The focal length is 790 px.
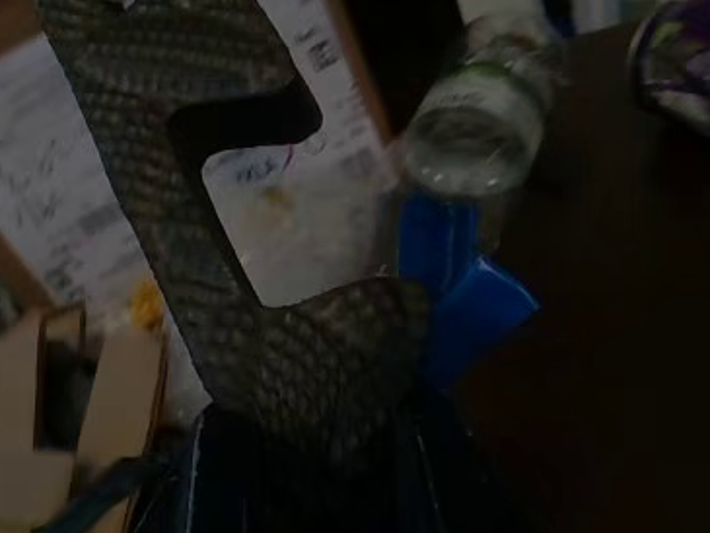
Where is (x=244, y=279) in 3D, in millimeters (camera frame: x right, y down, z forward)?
(-15, 2, 102)

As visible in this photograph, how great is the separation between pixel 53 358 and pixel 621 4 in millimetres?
481

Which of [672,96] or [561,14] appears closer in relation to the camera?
[672,96]

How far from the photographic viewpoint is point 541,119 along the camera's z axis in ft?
1.275

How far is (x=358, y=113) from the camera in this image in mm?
401

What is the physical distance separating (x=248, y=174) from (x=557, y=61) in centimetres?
16.8

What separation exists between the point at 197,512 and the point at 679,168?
0.376 metres

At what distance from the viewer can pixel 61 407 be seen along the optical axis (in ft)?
1.222

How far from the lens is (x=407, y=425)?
90mm

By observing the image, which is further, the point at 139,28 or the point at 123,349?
the point at 123,349

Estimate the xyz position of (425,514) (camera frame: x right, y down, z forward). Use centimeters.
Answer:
(0.7, 2.5, 7.9)

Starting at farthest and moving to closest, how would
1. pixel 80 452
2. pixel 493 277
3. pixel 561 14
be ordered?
1. pixel 561 14
2. pixel 80 452
3. pixel 493 277

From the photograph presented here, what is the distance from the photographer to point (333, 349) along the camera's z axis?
96 millimetres

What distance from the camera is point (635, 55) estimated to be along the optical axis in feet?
1.264

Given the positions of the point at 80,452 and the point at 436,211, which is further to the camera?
the point at 80,452

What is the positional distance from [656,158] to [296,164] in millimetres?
179

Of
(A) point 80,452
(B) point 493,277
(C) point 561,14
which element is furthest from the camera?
(C) point 561,14

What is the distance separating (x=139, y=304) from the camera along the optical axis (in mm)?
409

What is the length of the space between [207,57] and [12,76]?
0.280 meters

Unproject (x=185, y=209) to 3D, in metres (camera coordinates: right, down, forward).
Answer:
(-0.023, -0.008, 0.103)

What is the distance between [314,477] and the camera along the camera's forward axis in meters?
0.093

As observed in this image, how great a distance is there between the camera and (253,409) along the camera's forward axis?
0.094 metres

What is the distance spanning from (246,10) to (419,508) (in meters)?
0.073
